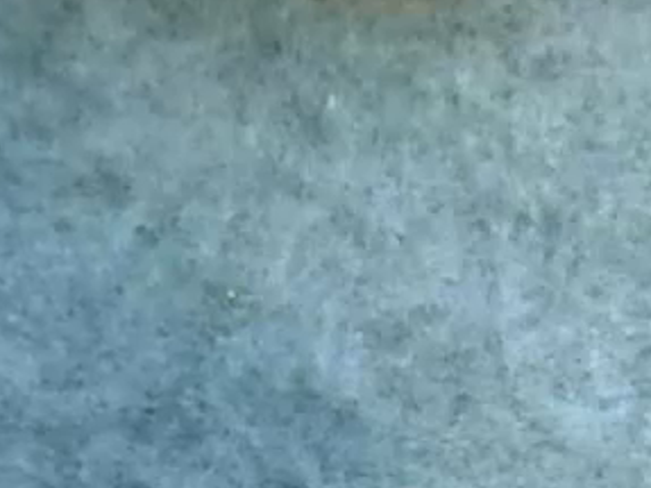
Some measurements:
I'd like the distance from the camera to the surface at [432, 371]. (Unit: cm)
Roughly 13.4 cm from the viewpoint.
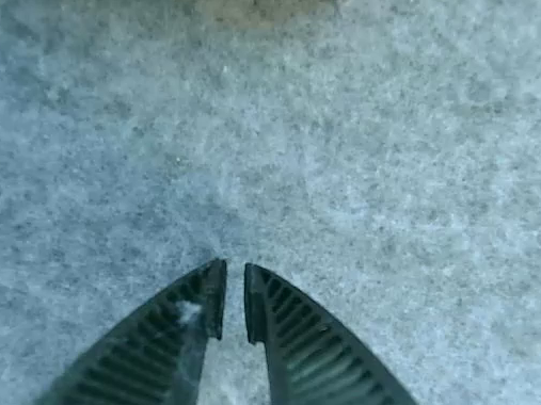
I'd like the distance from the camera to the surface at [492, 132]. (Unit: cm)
Roughly 14.5 cm from the viewpoint.
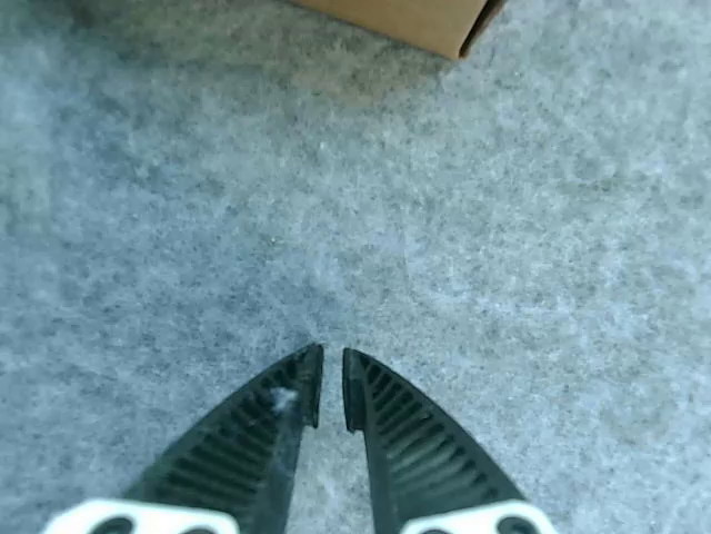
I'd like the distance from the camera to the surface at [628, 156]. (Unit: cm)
Roughly 14.8 cm from the viewpoint.
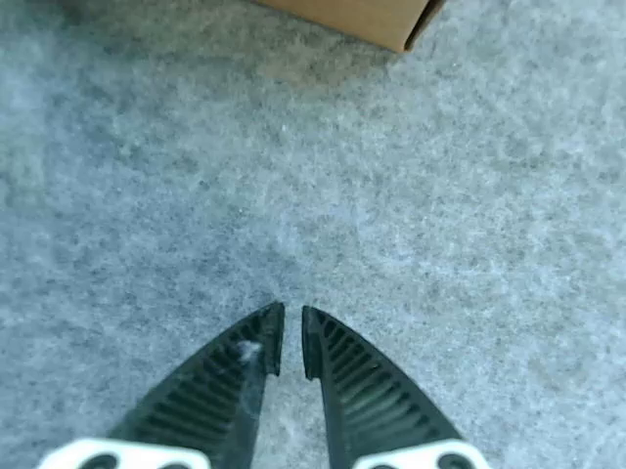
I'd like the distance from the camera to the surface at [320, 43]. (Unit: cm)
Roughly 14.2 cm from the viewpoint.
